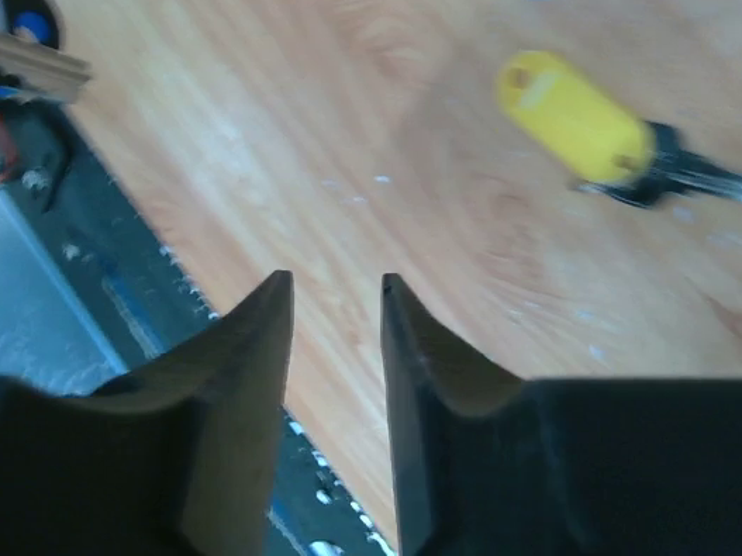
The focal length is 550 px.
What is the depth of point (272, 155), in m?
0.236
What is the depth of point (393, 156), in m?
0.202
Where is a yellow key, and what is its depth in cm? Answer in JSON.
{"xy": [606, 144], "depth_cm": 15.7}
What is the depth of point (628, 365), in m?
0.175
